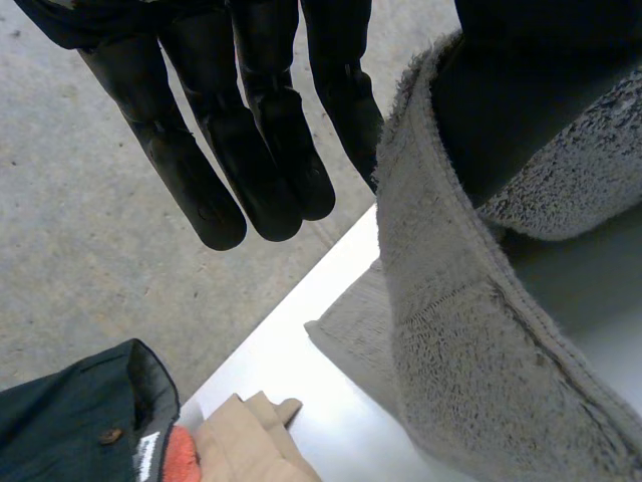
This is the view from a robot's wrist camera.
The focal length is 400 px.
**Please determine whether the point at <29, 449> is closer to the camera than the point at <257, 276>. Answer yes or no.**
yes

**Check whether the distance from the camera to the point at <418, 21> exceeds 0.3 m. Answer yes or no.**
yes

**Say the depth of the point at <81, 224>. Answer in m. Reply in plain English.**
The depth of the point at <81, 224> is 0.503 m.

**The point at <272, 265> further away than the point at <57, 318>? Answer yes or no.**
yes

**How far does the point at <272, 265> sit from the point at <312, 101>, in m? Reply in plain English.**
The Euclidean distance from the point at <312, 101> to the point at <272, 265> measures 0.269 m.

